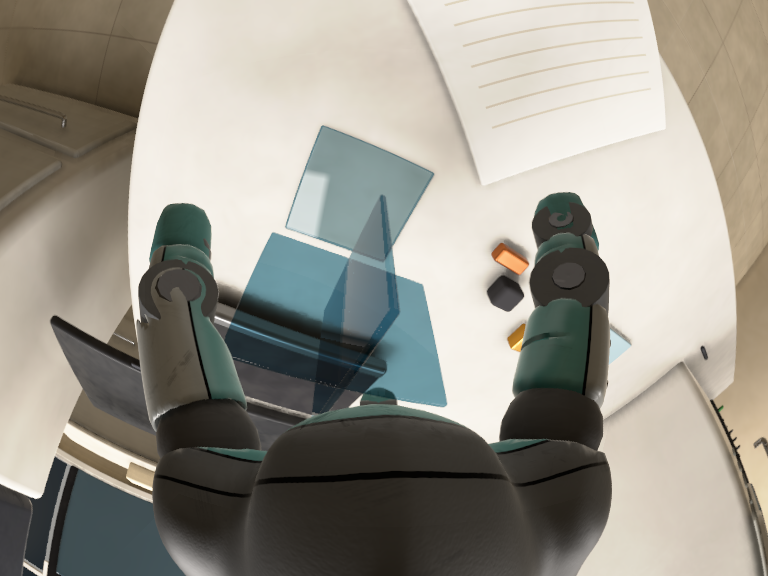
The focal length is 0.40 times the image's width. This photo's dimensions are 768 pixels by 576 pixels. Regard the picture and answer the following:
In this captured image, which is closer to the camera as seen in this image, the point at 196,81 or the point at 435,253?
the point at 196,81

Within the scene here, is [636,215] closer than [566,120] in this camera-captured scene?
No

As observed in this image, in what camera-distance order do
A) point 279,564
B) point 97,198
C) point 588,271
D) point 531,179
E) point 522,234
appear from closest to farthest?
point 279,564
point 588,271
point 531,179
point 522,234
point 97,198

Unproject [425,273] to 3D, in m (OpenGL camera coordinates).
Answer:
(0.036, 0.013, -0.265)

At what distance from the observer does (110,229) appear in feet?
2.12

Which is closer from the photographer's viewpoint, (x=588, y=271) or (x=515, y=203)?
(x=588, y=271)

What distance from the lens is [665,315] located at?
0.34 metres

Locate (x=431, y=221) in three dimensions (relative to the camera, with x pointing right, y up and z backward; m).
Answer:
(0.037, 0.052, -0.232)

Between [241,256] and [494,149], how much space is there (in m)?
0.22

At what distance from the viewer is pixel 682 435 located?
38.3cm

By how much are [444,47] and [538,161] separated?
0.351 feet

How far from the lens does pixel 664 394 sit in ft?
1.54

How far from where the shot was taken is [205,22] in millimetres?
120

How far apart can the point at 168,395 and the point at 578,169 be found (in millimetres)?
281

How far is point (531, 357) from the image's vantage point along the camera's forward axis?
0.06 m

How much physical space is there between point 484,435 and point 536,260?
1.828 feet

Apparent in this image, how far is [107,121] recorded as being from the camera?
56.7 cm

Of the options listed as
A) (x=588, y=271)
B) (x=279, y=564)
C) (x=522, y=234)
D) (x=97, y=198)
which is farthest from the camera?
(x=97, y=198)

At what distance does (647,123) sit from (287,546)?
0.32 meters

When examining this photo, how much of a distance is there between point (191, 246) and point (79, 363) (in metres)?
0.55

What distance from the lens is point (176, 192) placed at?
0.20 m

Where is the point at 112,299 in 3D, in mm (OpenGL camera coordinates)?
(-972, -41, -785)

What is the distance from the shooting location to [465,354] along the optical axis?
0.35m
